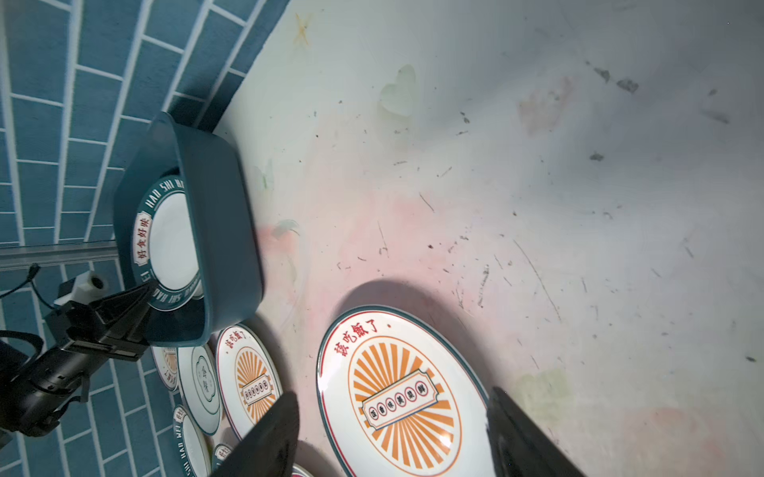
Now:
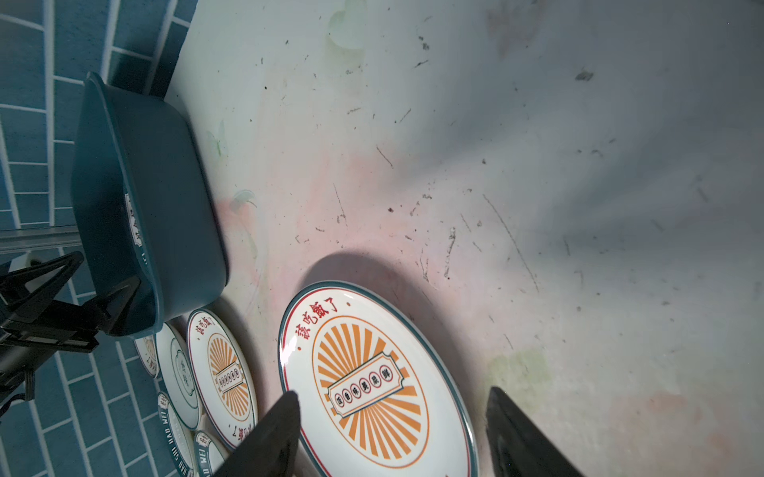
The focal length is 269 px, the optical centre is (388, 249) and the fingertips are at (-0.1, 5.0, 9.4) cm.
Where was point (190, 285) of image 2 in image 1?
[234, 302]
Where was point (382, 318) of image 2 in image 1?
[421, 338]
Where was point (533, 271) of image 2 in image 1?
[556, 304]
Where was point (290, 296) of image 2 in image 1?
[329, 316]
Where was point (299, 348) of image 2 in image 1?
[336, 364]
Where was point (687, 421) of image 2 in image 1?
[685, 430]
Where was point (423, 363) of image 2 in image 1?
[458, 380]
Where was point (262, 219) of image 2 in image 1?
[304, 246]
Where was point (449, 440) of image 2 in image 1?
[480, 450]
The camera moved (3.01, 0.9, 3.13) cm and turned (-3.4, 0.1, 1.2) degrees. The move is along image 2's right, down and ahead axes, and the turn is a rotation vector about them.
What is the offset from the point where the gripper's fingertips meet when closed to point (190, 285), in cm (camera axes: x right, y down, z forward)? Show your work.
In image 1: (234, 302)
Lens distortion: small
Corrected for the turn = (234, 302) rotated by (3.4, -0.1, -1.2) degrees = (236, 289)
Parallax in x = 236 − 190 = 46 px
Pixels from centre = 236 − 388 = -152 px
Depth = (focal length × move right − pixels from centre × move ahead) / parallax = (269 × 3.01 − (-152) × 3.13) / 46 = (809.69 − (-475.76)) / 46 = 1285.45 / 46 = 27.9 cm
Right of the camera ≈ -20.6 cm
Down from the camera ≈ 3.5 cm
Offset = (right, down, depth) − fingertips = (-20.6, 3.5, 27.9) − (-0.1, 5.0, 9.4) = (-20.5, -1.5, 18.5) cm
Between the fingers? no
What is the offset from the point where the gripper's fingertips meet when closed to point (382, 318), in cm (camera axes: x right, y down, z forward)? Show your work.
In image 1: (421, 338)
Lens distortion: small
Corrected for the turn = (421, 338) rotated by (3.4, -0.1, -1.2) degrees = (422, 320)
Parallax in x = 422 − 382 = 40 px
Pixels from centre = 422 − 388 = 34 px
Depth = (focal length × move right − pixels from centre × move ahead) / parallax = (269 × 3.01 − 34 × 3.13) / 40 = (809.69 − 106.42) / 40 = 703.27 / 40 = 17.6 cm
Right of the camera ≈ -0.4 cm
Down from the camera ≈ 4.2 cm
Offset = (right, down, depth) − fingertips = (-0.4, 4.2, 17.6) − (-0.1, 5.0, 9.4) = (-0.3, -0.8, 8.2) cm
Between the fingers? no
